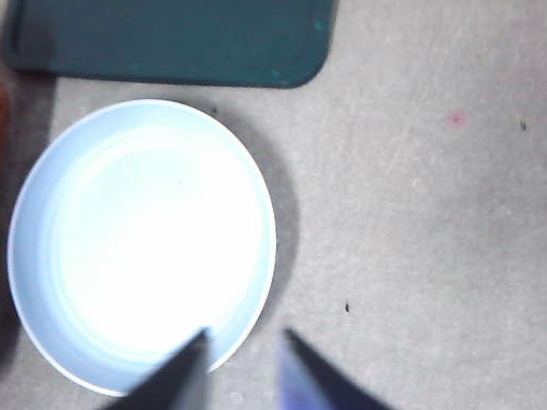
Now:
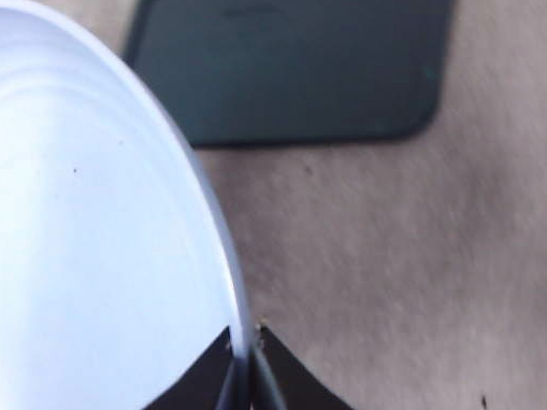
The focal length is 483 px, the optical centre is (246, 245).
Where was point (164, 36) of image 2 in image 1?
out of view
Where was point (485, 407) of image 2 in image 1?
[347, 311]
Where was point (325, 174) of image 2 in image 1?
[228, 115]
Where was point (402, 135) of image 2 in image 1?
[294, 83]
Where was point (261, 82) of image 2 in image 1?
[166, 16]
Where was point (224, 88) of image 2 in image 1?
[128, 19]
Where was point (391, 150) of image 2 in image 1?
[285, 95]
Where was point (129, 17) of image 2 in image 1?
out of view
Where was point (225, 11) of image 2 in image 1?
out of view
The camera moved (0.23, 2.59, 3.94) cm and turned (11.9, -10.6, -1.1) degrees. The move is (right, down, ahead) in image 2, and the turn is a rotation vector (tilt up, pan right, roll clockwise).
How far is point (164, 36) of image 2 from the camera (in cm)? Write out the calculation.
In image 1: out of view, so can't triangulate
Depth by eye ≈ 40.2 cm
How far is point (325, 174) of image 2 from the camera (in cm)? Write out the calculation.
In image 1: (228, 115)
Lens distortion: small
Corrected for the turn = (228, 115) rotated by (-11.9, 10.6, 1.1) degrees = (319, 218)
Parallax in y = 218 - 174 = 44 px
Pixels from centre = 218 - 245 = -27 px
Depth = (focal length · move down - pixels from centre · move ahead) / parallax = (483 · 2.59 - (-27) · 3.94) / 44 = (1250.97 - (-106.38)) / 44 = 1357.35 / 44 = 30.8 cm
